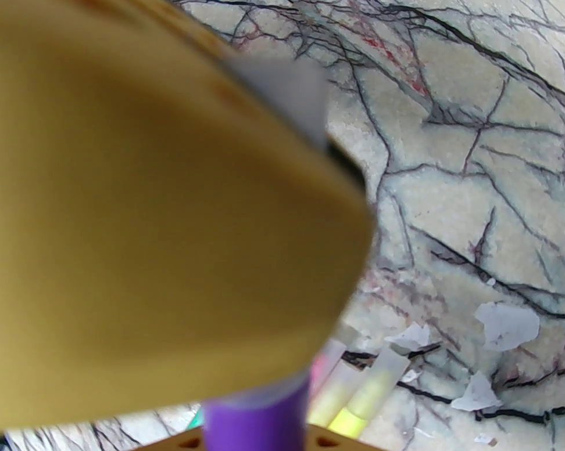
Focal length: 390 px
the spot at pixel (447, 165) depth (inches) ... 8
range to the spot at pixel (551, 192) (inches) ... 7
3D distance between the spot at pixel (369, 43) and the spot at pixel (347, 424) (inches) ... 9
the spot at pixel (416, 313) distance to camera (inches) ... 7
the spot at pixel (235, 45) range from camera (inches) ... 11
